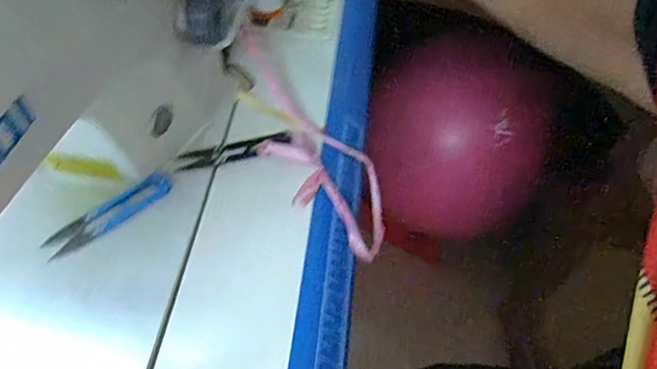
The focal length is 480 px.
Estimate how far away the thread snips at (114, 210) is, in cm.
38.0
